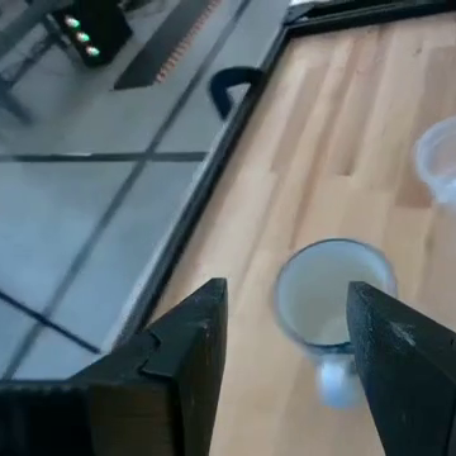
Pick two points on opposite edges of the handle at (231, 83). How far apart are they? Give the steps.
Actual size ≈ 8.0 cm
Opposite edges: (214, 103), (246, 67)
Apparent size = √((246 − 214)² + (103 − 67)²) = 48 px
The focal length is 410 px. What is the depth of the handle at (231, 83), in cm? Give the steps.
Distance = focal length × actual size ÷ apparent size = 410 × 8.0 ÷ 48 = 68.3 cm
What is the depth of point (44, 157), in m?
2.602
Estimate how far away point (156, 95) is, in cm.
257.4
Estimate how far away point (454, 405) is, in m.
0.061
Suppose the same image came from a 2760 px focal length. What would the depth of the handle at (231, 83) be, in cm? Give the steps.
Distance = focal length × actual size ÷ apparent size = 2760 × 8.0 ÷ 48 = 460.0 cm
